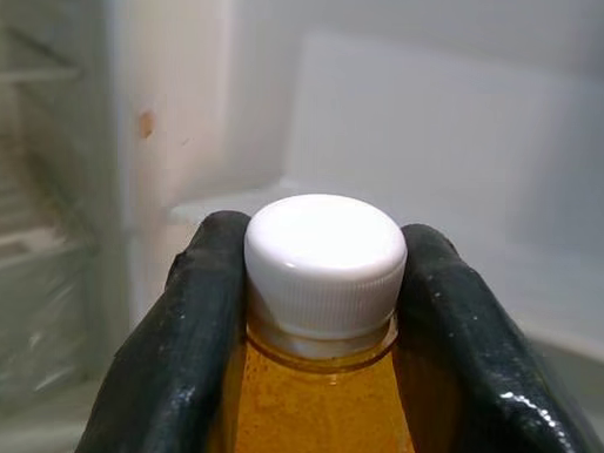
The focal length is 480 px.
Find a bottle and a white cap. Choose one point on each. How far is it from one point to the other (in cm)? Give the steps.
Bottle: at (322, 441), depth ≈ 8.4 cm
White cap: at (324, 255), depth ≈ 7.5 cm
Offset in the image plane ≈ 3.4 cm
Depth offset = 8.4 - 7.5 = 0.9 cm
Straight-line distance = √(offset in the image plane² + depth offset²) = √(3.4² + 0.9²) = 3.5 cm
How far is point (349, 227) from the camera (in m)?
0.08
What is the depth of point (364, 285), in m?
0.07
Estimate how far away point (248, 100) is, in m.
0.30
